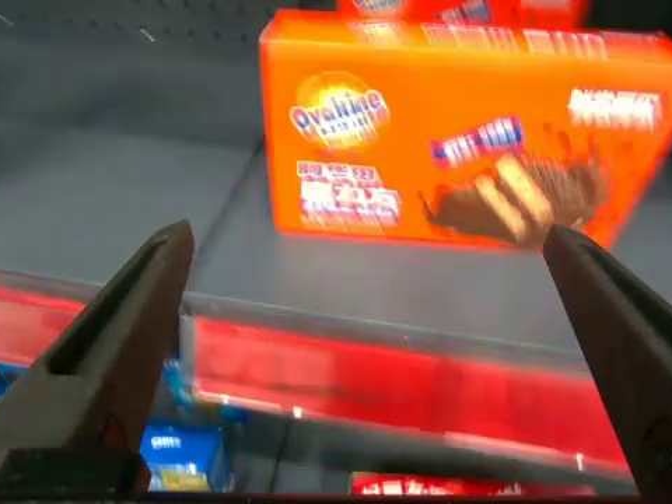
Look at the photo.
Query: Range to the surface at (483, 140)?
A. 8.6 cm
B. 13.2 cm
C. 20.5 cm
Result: C
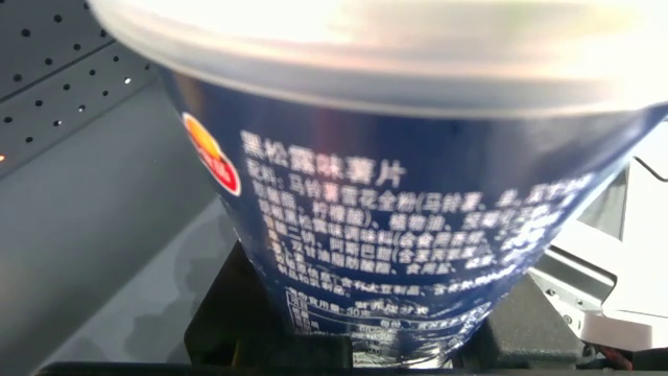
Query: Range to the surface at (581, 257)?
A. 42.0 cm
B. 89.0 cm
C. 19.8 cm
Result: A
